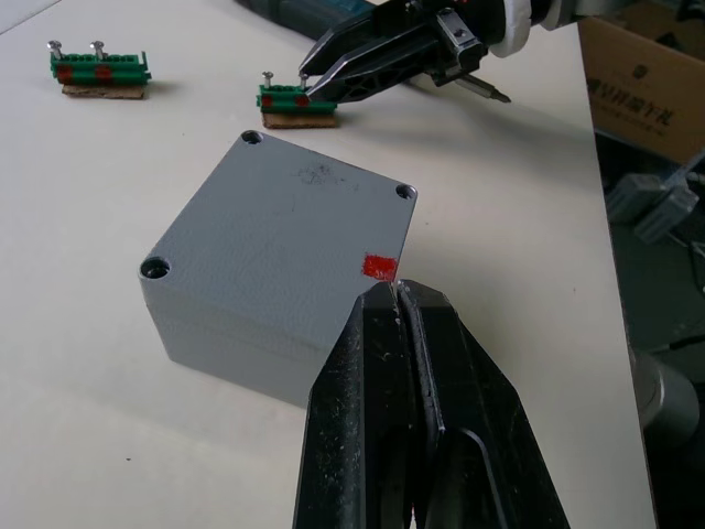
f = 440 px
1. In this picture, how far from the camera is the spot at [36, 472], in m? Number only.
0.135
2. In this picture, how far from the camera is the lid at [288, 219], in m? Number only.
0.146
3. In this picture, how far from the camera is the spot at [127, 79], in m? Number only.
0.245
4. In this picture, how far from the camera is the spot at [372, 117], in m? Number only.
0.281
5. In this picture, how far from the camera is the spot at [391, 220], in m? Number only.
0.153
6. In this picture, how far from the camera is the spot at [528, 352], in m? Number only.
0.200
